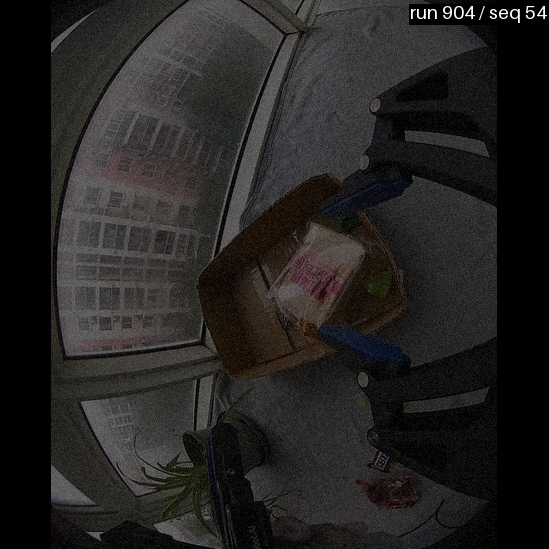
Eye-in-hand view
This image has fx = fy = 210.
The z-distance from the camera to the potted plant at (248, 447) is 30 centimeters.
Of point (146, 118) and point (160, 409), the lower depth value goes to point (146, 118).
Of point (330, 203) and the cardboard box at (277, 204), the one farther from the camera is the cardboard box at (277, 204).
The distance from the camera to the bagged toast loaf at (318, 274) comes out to 21 centimeters.
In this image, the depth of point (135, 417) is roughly 31 centimeters.
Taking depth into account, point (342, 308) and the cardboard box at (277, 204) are 13 centimeters apart.
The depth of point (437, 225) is 17 centimeters.
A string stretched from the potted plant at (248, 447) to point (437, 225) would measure 45 centimeters.
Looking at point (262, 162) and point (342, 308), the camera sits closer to point (342, 308).
